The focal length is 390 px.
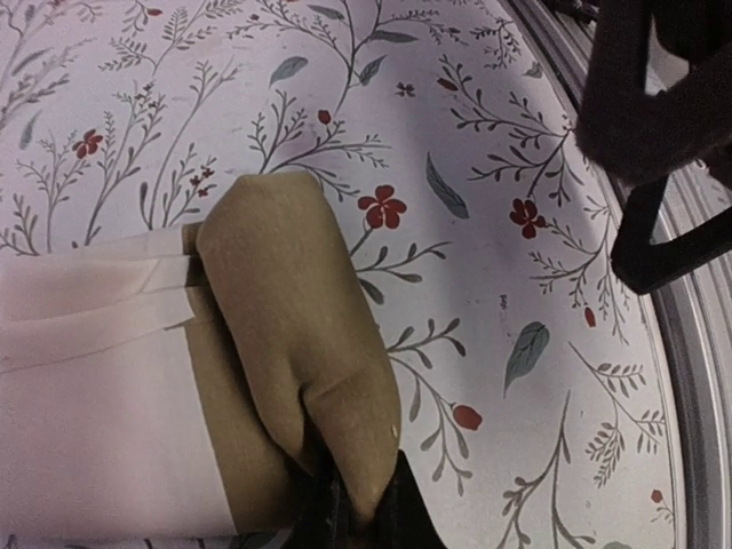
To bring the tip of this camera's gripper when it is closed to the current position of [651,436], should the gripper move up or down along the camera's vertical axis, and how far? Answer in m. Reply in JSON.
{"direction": "down", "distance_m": 0.019}

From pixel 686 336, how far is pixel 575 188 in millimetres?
104

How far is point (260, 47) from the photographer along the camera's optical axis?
0.537 feet

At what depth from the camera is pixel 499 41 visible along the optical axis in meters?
0.210

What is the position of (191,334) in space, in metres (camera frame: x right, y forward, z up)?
(-0.044, 0.093, -0.017)

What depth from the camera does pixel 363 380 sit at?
84 mm

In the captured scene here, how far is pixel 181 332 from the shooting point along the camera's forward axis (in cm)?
9.2

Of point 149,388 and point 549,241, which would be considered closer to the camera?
point 149,388

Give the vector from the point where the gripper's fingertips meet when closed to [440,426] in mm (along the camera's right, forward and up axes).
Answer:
(24, 18, 3)

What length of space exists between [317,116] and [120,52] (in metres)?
0.112

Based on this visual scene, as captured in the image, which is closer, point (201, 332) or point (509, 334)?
point (201, 332)

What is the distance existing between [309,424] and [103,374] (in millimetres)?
57

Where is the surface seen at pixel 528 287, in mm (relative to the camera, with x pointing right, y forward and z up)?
(63, 139, -7)

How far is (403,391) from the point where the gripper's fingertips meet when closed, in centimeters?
2.8

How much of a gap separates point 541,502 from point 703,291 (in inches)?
6.35

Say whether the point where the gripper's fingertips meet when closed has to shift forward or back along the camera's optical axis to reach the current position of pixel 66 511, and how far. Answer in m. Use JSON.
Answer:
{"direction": "back", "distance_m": 0.023}

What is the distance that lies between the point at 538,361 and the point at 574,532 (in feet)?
0.219

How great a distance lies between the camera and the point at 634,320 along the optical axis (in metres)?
0.144

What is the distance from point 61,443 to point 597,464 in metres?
0.176

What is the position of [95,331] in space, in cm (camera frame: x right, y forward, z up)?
(-7.3, 8.8, -1.7)

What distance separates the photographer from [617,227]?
164mm

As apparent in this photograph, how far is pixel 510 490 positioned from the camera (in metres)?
0.107

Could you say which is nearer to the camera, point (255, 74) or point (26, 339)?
point (26, 339)

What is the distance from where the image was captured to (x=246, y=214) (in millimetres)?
89

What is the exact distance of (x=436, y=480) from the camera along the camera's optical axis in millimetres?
105
